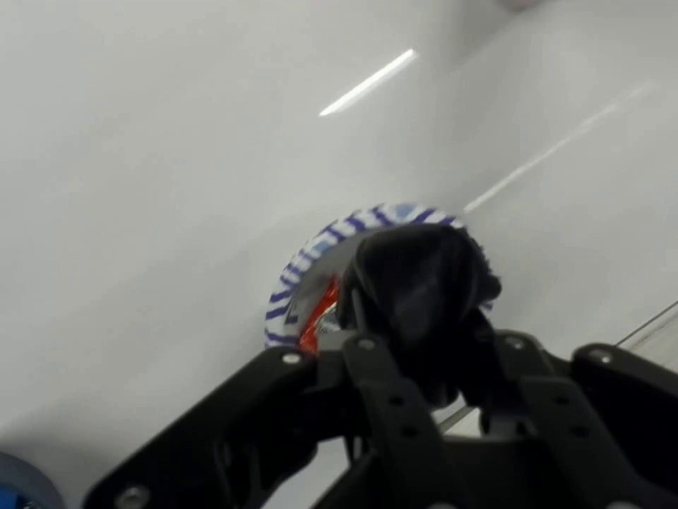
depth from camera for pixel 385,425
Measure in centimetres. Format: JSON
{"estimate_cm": 9.1}
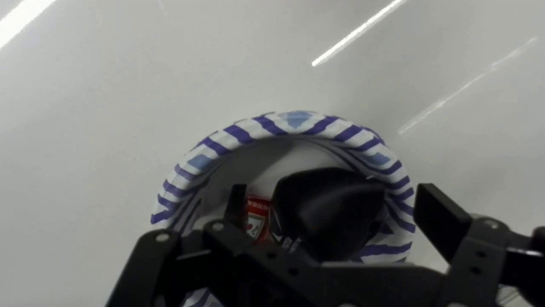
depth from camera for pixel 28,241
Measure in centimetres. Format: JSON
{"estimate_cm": 24.6}
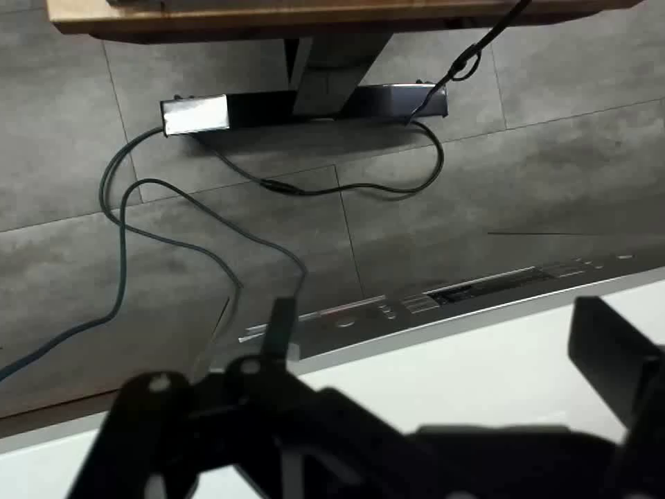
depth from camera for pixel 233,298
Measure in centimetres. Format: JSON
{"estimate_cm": 129.4}
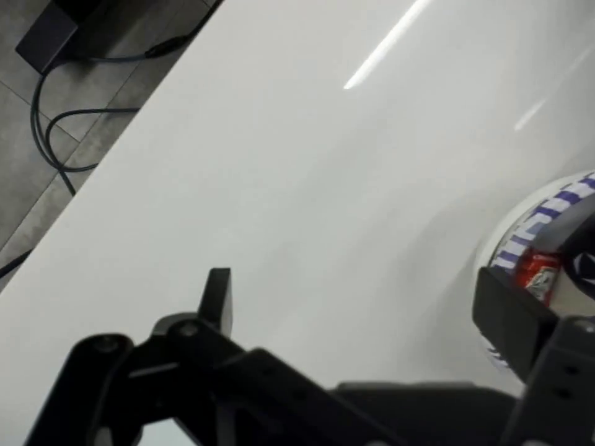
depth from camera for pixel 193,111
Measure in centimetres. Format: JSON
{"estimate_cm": 30.9}
